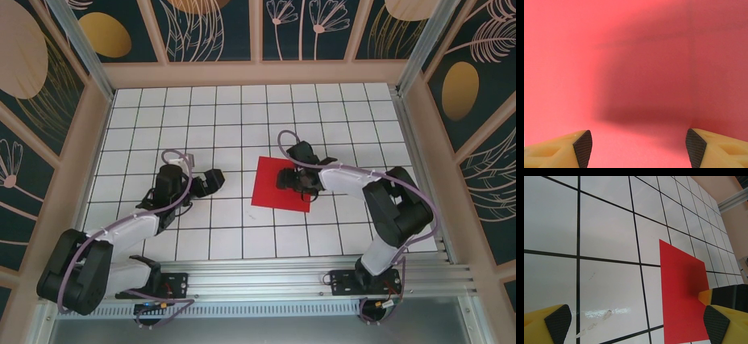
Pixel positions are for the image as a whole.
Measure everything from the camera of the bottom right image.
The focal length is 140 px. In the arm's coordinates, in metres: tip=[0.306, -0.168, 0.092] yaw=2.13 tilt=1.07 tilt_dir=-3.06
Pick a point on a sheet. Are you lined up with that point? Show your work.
Sheet: at (681, 292)
Going straight down, the gripper lands at: (588, 315)
Error right in the picture: about 0.186 m
Error up in the picture: about 0.051 m
Picture right, in the arm's axes = (cos(yaw), sin(yaw)) = (cos(2.13), sin(2.13)) = (-0.531, 0.848)
Picture up, in the arm's axes = (-sin(yaw), cos(yaw)) = (-0.848, -0.531)
Move = error right * picture right + error up * picture up = 0.186 * (-0.531, 0.848) + 0.051 * (-0.848, -0.531) = (-0.142, 0.131) m
Goal = tip + move = (0.306, -0.168) + (-0.142, 0.131) = (0.164, -0.037) m
Length of the move = sqrt((-0.142)^2 + 0.131^2) = 0.193 m
Lined up (within 0.02 m)? 0.193 >= 0.02, so no
